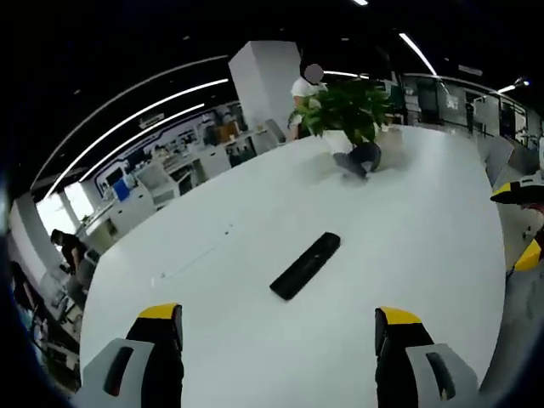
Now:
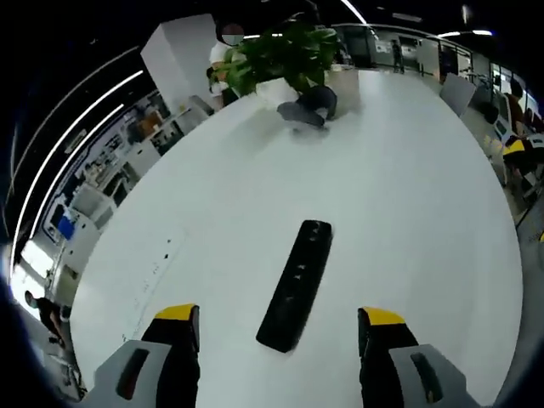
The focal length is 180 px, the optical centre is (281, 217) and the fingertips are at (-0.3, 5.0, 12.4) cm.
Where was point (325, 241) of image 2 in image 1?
[334, 246]
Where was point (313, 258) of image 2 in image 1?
[323, 253]
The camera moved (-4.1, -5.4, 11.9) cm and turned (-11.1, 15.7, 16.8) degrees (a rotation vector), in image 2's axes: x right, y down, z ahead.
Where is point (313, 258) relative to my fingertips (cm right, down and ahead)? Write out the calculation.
Match in image 1: (323, 253)
Lens distortion: small
Corrected for the turn = (323, 253) rotated by (11.1, -15.7, -16.8) degrees = (276, 211)
Parallax in y = 211 - 258 = -47 px
Pixels from centre = 211 - 217 = -6 px
Depth = (focal length * move down - pixels from centre * move ahead) / parallax = (180 * (-5.4) - (-6) * 11.9) / (-47) = (-972 - (-71.4)) / (-47) = -900.6 / (-47) = 19.2 cm
Right of the camera ≈ 3.5 cm
Down from the camera ≈ 4.5 cm
From the fingertips = (right, down, depth) - fingertips = (3.5, 4.5, 19.2) - (-0.3, 5.0, 12.4) = (3.8, -0.5, 6.8) cm
Would closing now pinch that exact spot? no
